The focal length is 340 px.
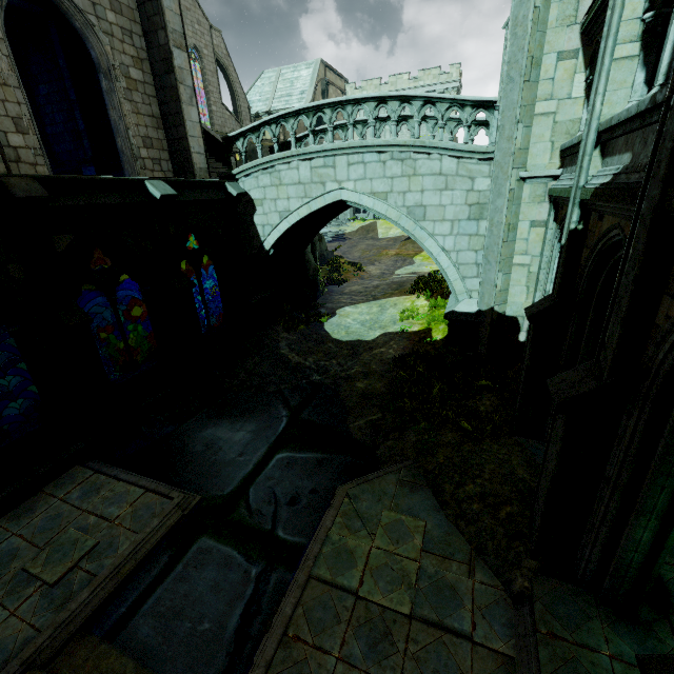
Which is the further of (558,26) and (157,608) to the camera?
(558,26)

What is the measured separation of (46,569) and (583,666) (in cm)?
791

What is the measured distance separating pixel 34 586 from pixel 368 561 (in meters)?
5.36

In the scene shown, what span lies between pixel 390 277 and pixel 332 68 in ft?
138

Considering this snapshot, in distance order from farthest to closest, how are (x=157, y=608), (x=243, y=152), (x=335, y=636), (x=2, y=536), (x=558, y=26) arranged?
(x=243, y=152) > (x=558, y=26) > (x=2, y=536) > (x=157, y=608) > (x=335, y=636)

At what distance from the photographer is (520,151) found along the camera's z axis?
27.8 ft

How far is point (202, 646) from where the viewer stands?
4801mm

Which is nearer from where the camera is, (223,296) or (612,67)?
(612,67)

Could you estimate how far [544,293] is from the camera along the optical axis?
914cm

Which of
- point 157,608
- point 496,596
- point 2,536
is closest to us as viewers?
point 496,596

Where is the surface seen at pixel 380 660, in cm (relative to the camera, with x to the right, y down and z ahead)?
(56, 416, 433)

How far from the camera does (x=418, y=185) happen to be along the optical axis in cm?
1005

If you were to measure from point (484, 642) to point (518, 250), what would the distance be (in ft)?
28.9

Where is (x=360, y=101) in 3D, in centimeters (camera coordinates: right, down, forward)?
(70, -693, 992)

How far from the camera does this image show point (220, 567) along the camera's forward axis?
5824mm

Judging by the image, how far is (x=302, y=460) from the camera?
26.5 ft

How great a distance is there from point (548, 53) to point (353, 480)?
10645 millimetres

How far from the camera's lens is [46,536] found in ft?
20.5

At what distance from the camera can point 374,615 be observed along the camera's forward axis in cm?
479

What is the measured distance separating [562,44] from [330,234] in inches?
1331

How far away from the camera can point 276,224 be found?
12180 millimetres

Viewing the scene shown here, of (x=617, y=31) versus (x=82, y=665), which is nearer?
(x=82, y=665)

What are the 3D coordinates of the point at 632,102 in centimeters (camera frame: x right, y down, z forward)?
(451, -357, 514)
